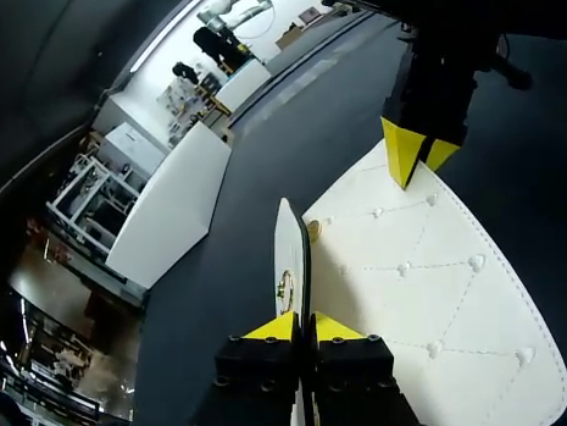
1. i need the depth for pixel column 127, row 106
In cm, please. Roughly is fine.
455 centimeters.
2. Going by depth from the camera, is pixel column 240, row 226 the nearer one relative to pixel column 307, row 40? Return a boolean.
True
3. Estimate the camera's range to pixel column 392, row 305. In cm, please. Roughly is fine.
12 centimeters.
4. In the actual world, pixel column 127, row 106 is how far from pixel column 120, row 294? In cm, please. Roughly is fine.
402 centimeters.
